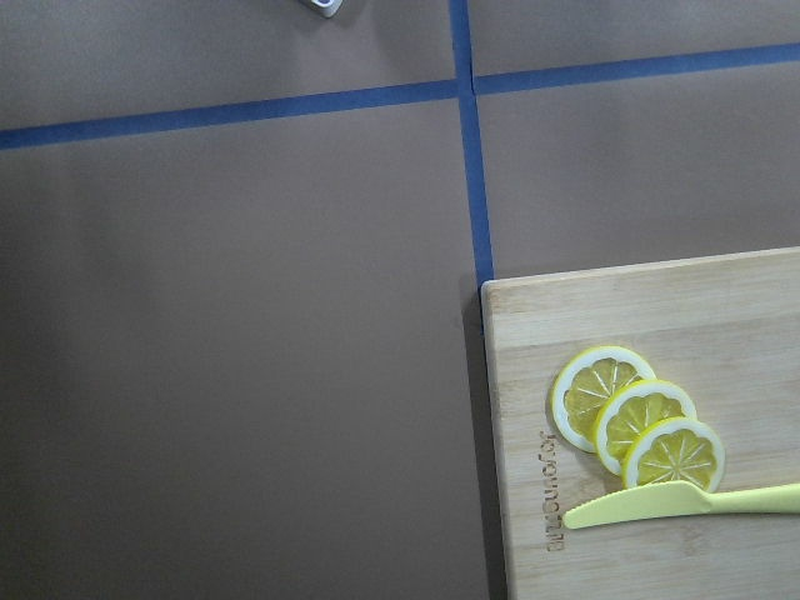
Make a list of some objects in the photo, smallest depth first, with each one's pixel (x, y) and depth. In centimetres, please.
1. yellow lemon slice: [635, 406]; 31.8 cm
2. yellow lemon slice: [591, 376]; 32.0 cm
3. yellow lemon slice: [671, 449]; 32.1 cm
4. light green plastic knife: [679, 498]; 32.3 cm
5. wooden cutting board: [725, 329]; 32.3 cm

